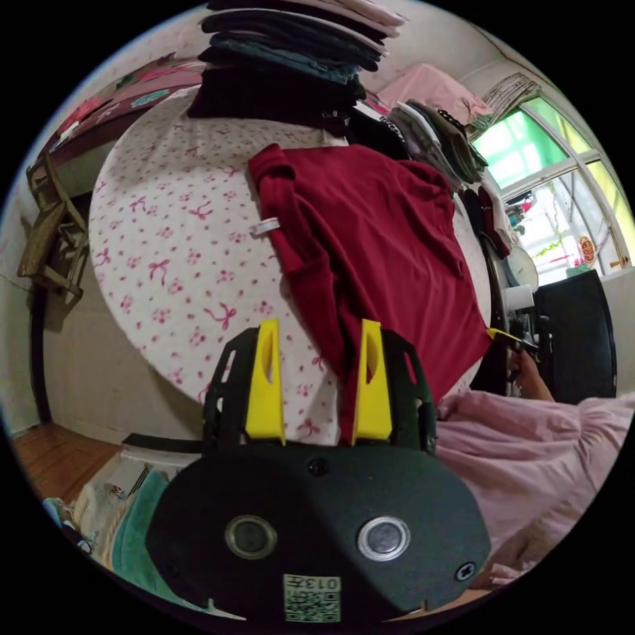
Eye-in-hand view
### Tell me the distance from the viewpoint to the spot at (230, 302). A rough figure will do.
6 inches

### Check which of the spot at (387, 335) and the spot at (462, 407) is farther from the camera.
the spot at (462, 407)

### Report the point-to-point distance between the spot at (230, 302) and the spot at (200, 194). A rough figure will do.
6 inches

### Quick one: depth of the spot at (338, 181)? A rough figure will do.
10 inches

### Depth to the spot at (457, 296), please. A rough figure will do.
13 inches

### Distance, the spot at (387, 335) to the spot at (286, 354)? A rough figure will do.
4 inches

